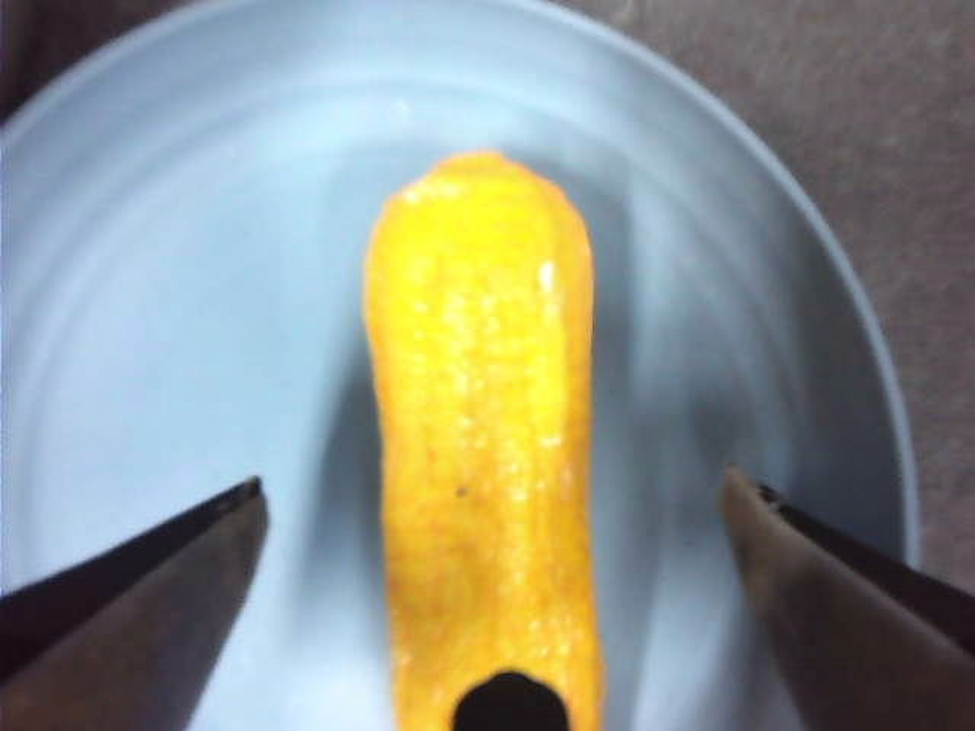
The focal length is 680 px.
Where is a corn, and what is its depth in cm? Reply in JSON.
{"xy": [480, 413], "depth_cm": 11.1}
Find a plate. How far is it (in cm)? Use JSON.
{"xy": [185, 274], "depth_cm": 15.4}
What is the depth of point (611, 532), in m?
0.140
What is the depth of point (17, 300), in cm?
15.0
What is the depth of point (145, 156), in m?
0.149
